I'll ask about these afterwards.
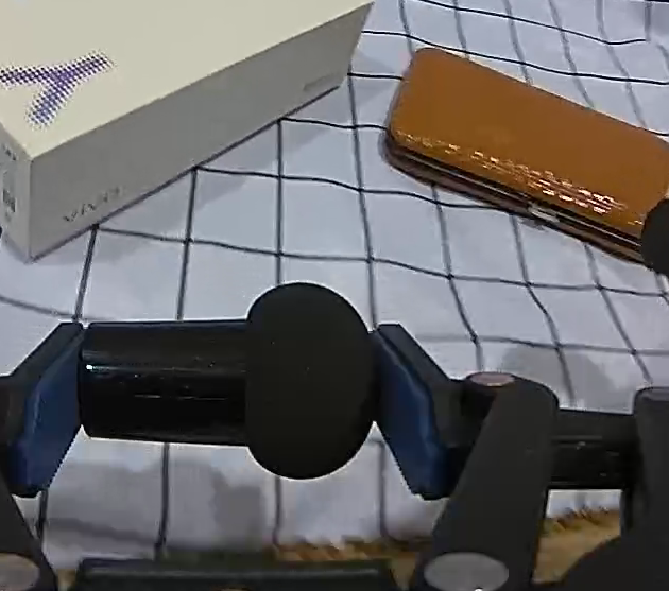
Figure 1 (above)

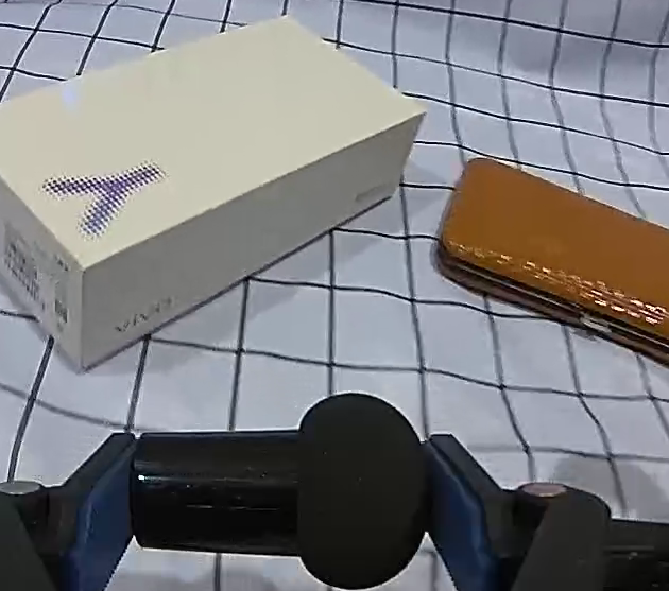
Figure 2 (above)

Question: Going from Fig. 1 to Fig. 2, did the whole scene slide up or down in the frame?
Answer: down

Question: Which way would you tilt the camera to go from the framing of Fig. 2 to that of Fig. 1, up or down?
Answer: down

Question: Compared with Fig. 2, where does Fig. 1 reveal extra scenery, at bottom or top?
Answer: bottom

